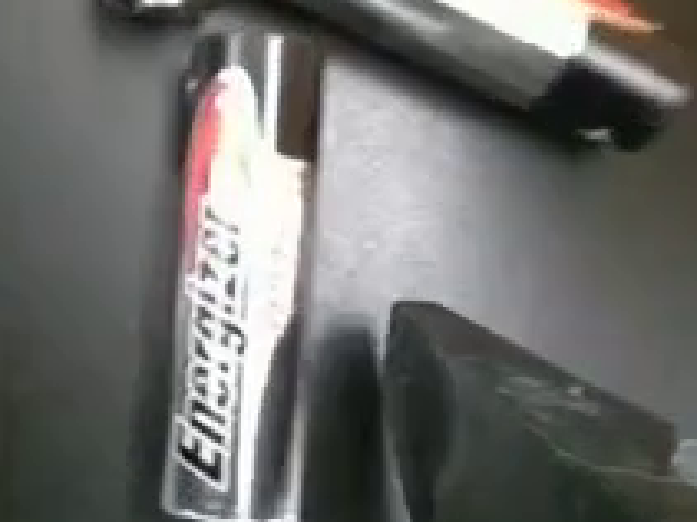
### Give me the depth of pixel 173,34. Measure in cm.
I'd say 12.1cm.

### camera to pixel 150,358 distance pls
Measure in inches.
That's 4.6in.

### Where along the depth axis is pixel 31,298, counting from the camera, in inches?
4.6in.

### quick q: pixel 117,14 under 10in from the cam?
yes

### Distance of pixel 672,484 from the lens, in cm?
It's roughly 7.5cm from the lens.

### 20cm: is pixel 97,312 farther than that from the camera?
no

